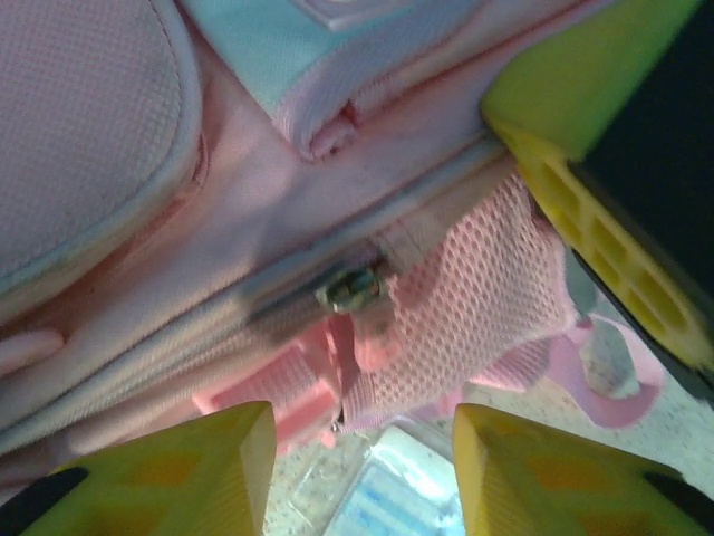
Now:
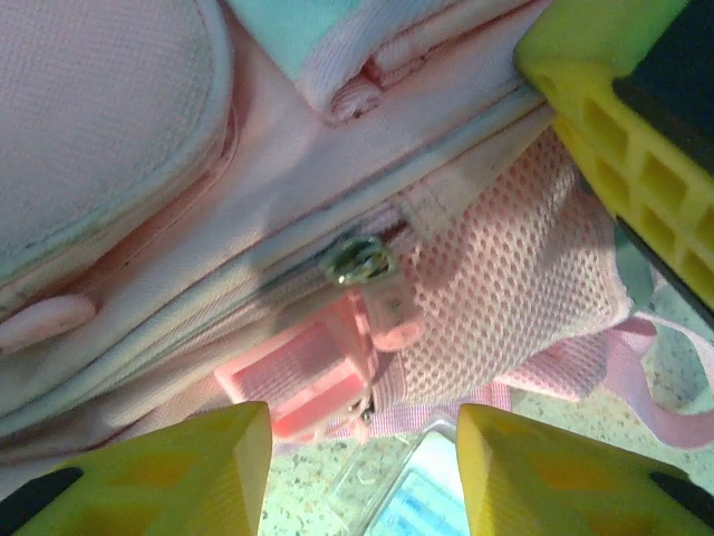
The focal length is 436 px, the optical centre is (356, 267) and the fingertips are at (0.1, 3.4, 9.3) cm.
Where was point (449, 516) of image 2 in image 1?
[407, 504]
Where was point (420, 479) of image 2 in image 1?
[379, 472]
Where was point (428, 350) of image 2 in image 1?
[396, 365]
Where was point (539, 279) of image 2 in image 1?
[498, 298]
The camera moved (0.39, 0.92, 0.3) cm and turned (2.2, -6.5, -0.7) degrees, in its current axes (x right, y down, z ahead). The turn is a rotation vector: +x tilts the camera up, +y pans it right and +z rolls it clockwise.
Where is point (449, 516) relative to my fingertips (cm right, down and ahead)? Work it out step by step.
Same point in image 1: (407, 504)
Lens distortion: small
Without the rotation = (407, 504) rotated by (-2.2, 6.5, 0.7) degrees = (457, 532)
Parallax in y = 532 − 516 = 16 px
Pixels from centre = 532 − 267 = 265 px
Depth = (focal length × move down − pixels from centre × move ahead) / parallax = (436 × 0.92 − 265 × 0.3) / 16 = (401.12 − 79.5) / 16 = 321.62 / 16 = 20.1 cm
Right of the camera = (x − centre x) × depth / focal length = (449 − 356) × 20.1 / 436 = 4.3 cm
Down from the camera = (y − centre y) × depth / focal length = (516 − 267) × 20.1 / 436 = 11.5 cm
From the fingertips = (right, down, depth) − fingertips = (4.3, 11.5, 20.1) − (0.1, 3.4, 9.3) = (4.2, 8.1, 10.8) cm
Would closing now pinch that exact spot? no
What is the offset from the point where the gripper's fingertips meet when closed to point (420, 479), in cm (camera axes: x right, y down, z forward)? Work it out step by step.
Same point in image 1: (379, 472)
Lens distortion: small
Without the rotation = (379, 472) rotated by (-2.2, 6.5, 0.7) degrees = (427, 496)
Parallax in y = 496 − 479 = 17 px
Pixels from centre = 496 − 267 = 229 px
Depth = (focal length × move down − pixels from centre × move ahead) / parallax = (436 × 0.92 − 229 × 0.3) / 17 = (401.12 − 68.7) / 17 = 332.42 / 17 = 19.6 cm
Right of the camera = (x − centre x) × depth / focal length = (420 − 356) × 19.6 / 436 = 2.9 cm
Down from the camera = (y − centre y) × depth / focal length = (479 − 267) × 19.6 / 436 = 9.5 cm
From the fingertips = (right, down, depth) − fingertips = (2.9, 9.5, 19.6) − (0.1, 3.4, 9.3) = (2.8, 6.1, 10.3) cm
Would closing now pinch that exact spot? no
